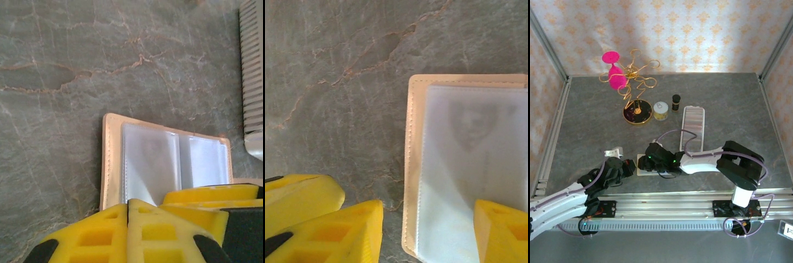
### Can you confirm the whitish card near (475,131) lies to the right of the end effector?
Yes.

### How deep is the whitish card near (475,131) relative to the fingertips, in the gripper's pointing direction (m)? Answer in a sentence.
In the pointing direction, the distance still to close between the jaws and the whitish card near (475,131) is 0.015 m.

